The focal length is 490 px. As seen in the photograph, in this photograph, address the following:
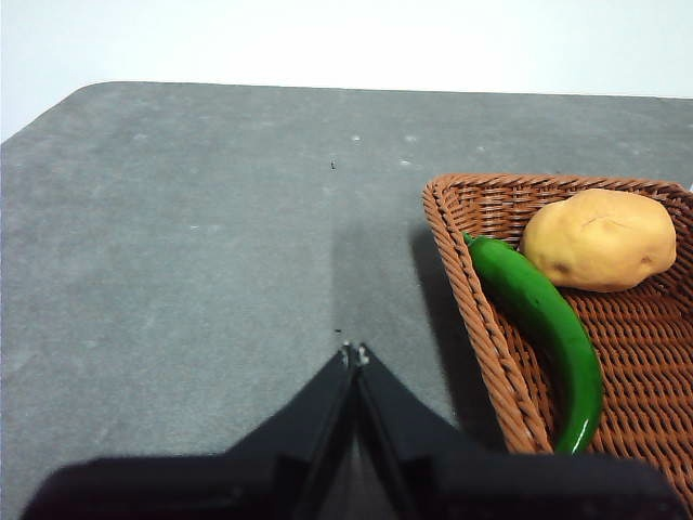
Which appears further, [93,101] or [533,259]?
[93,101]

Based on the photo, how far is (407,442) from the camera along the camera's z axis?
0.082 m

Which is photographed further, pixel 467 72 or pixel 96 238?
pixel 467 72

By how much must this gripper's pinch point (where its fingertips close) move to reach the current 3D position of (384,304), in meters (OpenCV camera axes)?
(0.020, 0.003, 0.193)

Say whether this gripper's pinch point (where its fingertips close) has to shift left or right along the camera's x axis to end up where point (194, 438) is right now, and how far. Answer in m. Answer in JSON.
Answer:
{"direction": "left", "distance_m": 0.077}

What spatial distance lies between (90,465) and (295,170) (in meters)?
0.450

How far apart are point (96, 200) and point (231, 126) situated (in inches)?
8.24

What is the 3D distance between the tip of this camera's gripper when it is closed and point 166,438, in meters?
0.149

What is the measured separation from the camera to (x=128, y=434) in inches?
9.31

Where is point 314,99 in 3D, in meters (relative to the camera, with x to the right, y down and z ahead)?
(-0.056, -0.226, 0.688)

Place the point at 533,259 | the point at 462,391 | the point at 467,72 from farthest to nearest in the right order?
the point at 467,72 > the point at 533,259 > the point at 462,391

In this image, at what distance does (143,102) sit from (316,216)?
367 mm

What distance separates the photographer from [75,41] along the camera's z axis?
674mm

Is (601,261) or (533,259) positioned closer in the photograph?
(601,261)

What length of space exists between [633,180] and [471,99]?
0.402 m

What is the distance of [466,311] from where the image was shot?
228 mm

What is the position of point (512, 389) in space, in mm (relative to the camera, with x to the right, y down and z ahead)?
(61, 50, 190)

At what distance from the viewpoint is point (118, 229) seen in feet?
1.258

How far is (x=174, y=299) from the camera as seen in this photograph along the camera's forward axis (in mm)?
319

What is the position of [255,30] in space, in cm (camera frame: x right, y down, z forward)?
(-13.8, -31.8, 68.3)

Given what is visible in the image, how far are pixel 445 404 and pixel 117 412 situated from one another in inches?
6.56

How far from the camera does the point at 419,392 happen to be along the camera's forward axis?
0.874 ft

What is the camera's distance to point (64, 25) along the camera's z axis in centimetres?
66.1

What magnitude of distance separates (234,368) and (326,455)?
0.199m

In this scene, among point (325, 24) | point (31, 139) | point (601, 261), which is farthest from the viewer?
point (325, 24)

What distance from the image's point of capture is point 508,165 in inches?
20.82

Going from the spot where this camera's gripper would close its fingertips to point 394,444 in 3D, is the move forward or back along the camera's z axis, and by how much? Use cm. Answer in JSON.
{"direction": "back", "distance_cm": 5.1}
